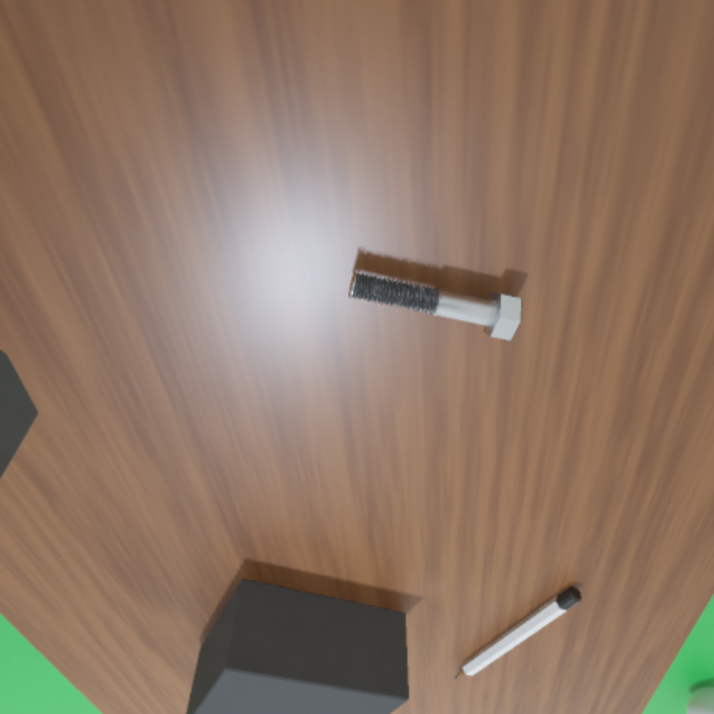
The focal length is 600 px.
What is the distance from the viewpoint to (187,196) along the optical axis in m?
0.16

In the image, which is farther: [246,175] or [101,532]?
[101,532]

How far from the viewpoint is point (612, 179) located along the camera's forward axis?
0.15 m

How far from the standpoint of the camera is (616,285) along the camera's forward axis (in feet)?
0.57

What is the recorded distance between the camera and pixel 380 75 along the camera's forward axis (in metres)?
0.14

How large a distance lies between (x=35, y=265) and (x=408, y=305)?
10.8 cm

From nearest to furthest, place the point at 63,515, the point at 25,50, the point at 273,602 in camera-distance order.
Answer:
the point at 25,50 → the point at 63,515 → the point at 273,602

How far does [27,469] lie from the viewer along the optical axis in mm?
237

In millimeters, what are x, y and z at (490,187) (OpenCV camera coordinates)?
(35, -44, 153)

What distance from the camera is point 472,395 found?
8.08 inches

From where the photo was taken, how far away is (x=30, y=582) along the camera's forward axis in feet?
0.98

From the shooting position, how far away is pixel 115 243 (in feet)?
0.55

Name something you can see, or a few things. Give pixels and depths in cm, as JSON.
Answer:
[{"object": "bolt", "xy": [444, 304], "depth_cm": 16.7}, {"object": "box", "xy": [297, 669], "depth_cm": 27.2}, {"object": "pencil", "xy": [521, 630], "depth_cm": 31.3}]

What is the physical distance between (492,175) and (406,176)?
22mm

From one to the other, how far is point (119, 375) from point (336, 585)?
0.514ft

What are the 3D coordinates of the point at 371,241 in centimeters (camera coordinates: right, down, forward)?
(0.4, -3.2, 16.5)

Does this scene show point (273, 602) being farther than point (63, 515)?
Yes
